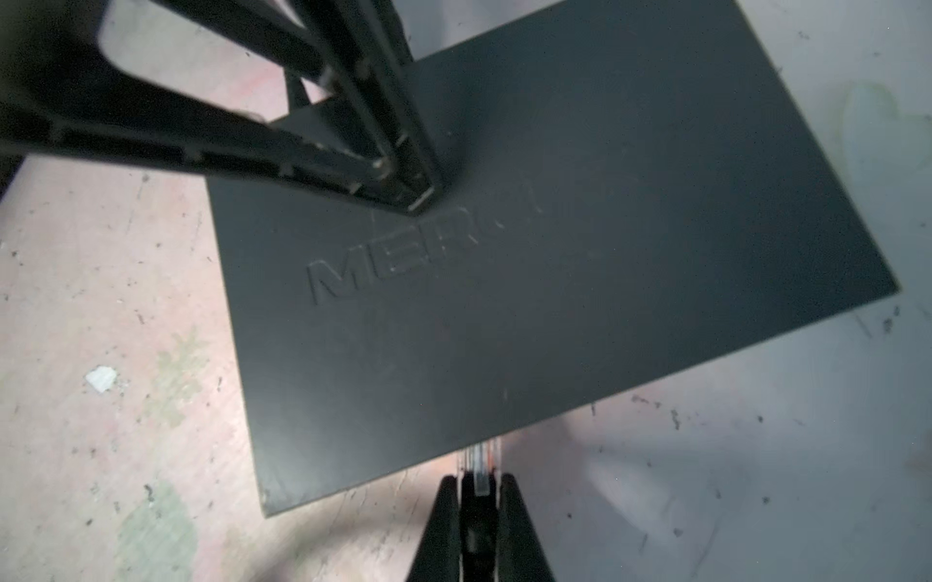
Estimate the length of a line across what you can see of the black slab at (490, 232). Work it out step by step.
True size ≈ 17.5 cm
Opposite edges: (233, 324), (802, 121)
Size in the image = √((802 - 233)² + (324 - 121)²) = 604 px
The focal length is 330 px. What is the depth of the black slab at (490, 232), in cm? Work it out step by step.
Depth = focal length × true size / size in the image = 330 × 17.5 / 604 = 9.6 cm
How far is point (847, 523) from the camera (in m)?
0.102
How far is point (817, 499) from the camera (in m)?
0.103
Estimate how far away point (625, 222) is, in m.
0.096
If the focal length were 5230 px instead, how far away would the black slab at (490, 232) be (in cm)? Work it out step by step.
Depth = focal length × true size / size in the image = 5230 × 17.5 / 604 = 151.5 cm
